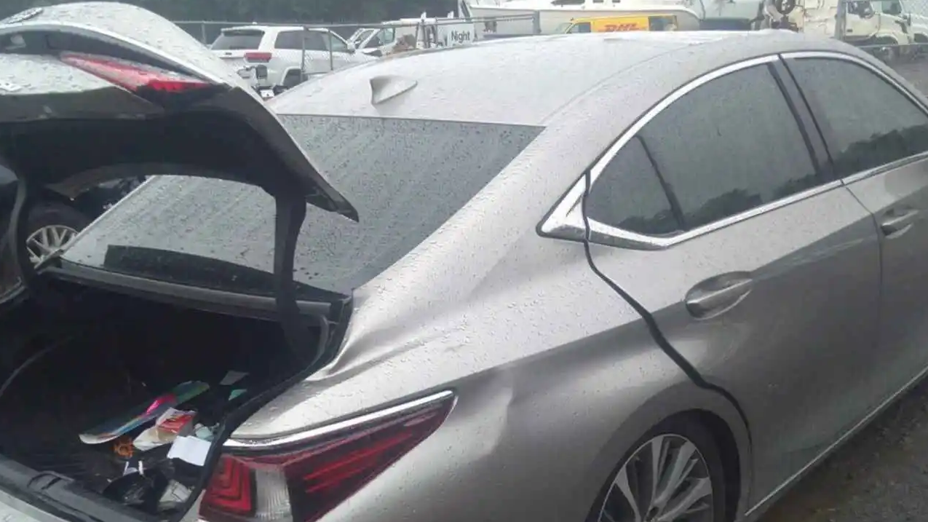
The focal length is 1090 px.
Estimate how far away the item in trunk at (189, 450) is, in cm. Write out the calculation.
Edges: (171, 444), (207, 454)
Actual size ≈ 9.8 cm
Apparent size = √((207 − 171)² + (454 − 444)²) = 37 px
Depth = focal length × actual size ÷ apparent size = 1090 × 9.8 ÷ 37 = 288.7 cm
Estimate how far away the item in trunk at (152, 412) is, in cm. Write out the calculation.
Edges: (85, 444), (207, 383)
Actual size ≈ 41.6 cm
Apparent size = √((207 − 85)² + (444 − 383)²) = 136 px
Depth = focal length × actual size ÷ apparent size = 1090 × 41.6 ÷ 136 = 333.4 cm
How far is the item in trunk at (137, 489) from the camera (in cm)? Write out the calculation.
Edges: (104, 489), (170, 485)
Actual size ≈ 17.6 cm
Apparent size = √((170 − 104)² + (489 − 485)²) = 66 px
Depth = focal length × actual size ÷ apparent size = 1090 × 17.6 ÷ 66 = 290.7 cm
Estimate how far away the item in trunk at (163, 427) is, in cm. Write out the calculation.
Edges: (141, 451), (187, 410)
Actual size ≈ 17.6 cm
Apparent size = √((187 − 141)² + (451 − 410)²) = 62 px
Depth = focal length × actual size ÷ apparent size = 1090 × 17.6 ÷ 62 = 309.4 cm
